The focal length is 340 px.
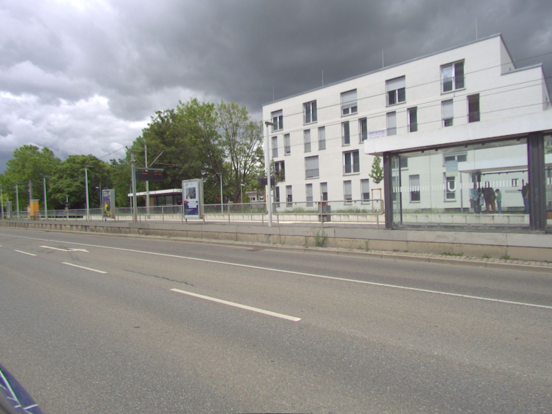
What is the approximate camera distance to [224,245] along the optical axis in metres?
14.7

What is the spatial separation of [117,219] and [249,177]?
143ft

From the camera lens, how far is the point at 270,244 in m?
13.2

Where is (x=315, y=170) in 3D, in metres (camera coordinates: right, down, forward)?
(4.46, -3.94, 38.51)

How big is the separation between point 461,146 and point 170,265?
888 cm

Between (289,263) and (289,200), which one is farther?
(289,200)

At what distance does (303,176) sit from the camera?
129 ft

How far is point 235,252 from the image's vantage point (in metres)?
13.4

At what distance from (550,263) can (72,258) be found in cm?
1469

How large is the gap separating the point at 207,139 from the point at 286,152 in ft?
56.4

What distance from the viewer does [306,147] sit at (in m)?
39.2

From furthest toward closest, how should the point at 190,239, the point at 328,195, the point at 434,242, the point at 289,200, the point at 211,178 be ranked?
the point at 211,178, the point at 289,200, the point at 328,195, the point at 190,239, the point at 434,242

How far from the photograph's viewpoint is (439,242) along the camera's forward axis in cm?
924

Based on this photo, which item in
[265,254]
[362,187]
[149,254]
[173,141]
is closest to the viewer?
[265,254]

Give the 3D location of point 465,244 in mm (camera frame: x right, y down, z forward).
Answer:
(4849, 920, 8808)

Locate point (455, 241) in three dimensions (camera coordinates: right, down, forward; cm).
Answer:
(467, 86, 897)

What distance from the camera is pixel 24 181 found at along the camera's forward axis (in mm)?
79291

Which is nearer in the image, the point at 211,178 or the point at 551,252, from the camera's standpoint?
the point at 551,252

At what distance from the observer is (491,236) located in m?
8.43

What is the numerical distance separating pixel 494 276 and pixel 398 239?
9.30 ft

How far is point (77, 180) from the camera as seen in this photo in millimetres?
78624

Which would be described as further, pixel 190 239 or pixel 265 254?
pixel 190 239

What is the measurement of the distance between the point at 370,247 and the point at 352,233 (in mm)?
736
